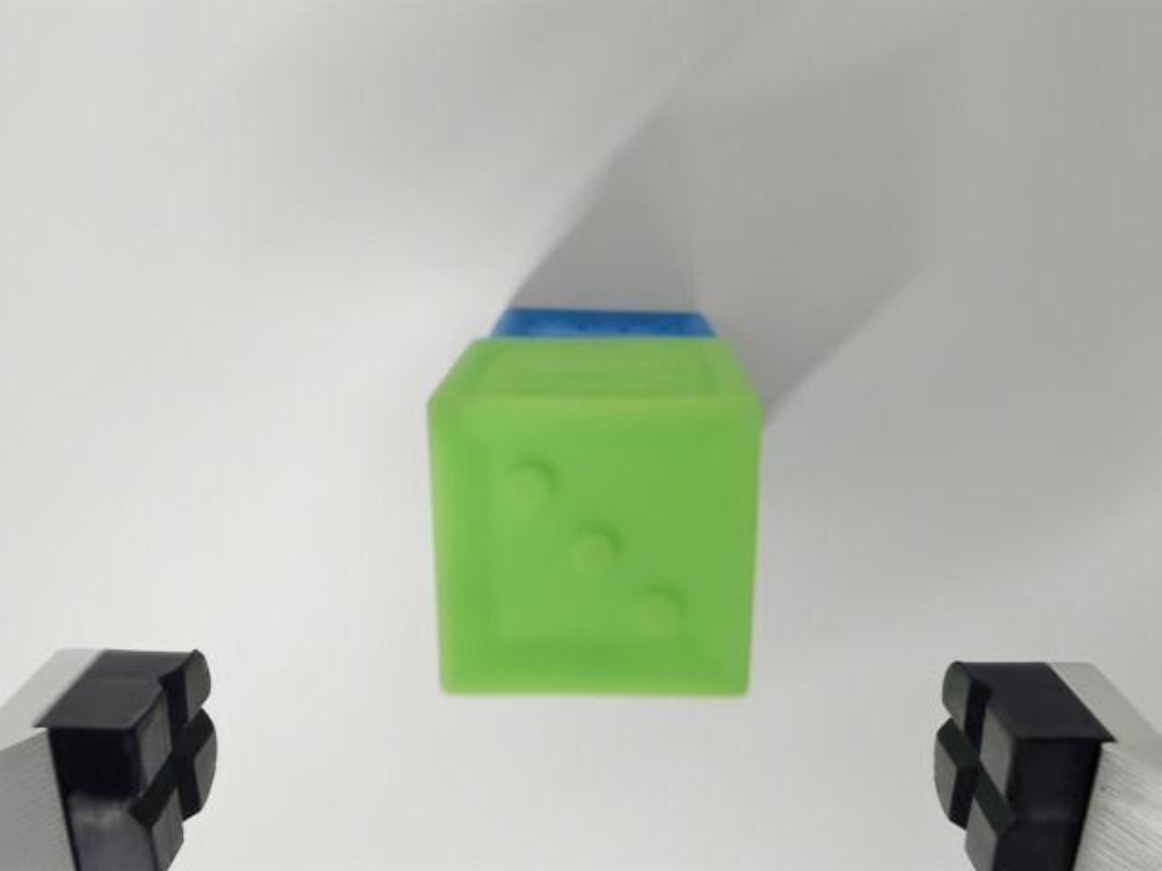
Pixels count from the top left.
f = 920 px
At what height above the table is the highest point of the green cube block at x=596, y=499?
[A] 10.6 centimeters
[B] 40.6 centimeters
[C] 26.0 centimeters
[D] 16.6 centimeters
A
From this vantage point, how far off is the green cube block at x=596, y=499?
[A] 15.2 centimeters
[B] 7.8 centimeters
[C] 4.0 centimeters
A
